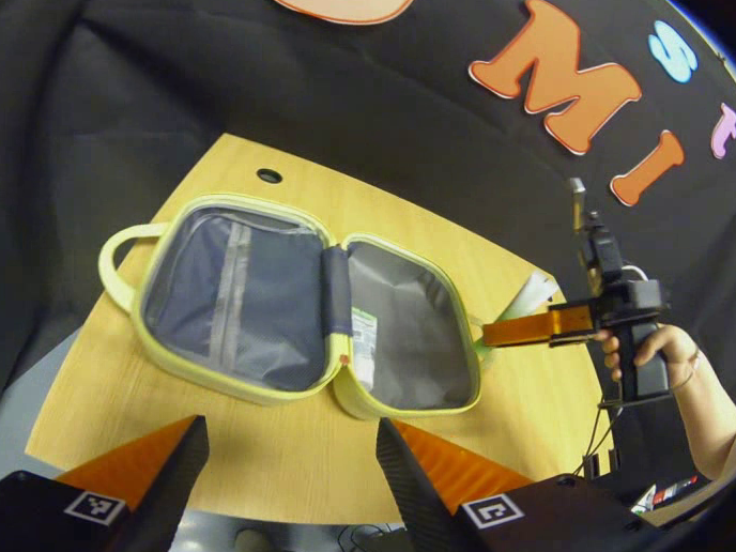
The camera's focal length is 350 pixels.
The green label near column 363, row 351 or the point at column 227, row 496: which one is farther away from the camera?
The green label near column 363, row 351 is the more distant one.

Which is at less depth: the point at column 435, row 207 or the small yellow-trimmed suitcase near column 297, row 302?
The closer one is the small yellow-trimmed suitcase near column 297, row 302.

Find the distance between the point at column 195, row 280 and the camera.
The point at column 195, row 280 sits about 0.373 meters away.

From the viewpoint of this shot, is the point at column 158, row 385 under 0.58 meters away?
Yep.

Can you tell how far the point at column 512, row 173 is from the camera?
Maybe 0.776 meters.

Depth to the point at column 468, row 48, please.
Depth: 0.515 meters.

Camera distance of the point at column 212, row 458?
Somewhere near 0.270 meters.

